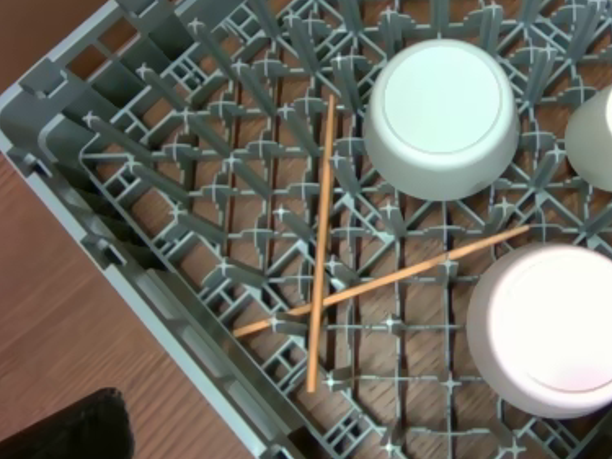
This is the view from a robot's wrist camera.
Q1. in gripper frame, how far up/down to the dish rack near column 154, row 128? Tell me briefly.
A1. Shift 4.5 centimetres down.

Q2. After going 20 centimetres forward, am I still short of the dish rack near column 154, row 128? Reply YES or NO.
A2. YES

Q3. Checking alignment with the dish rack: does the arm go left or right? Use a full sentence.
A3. In the photo, the dish rack is found to the left of the gripper.

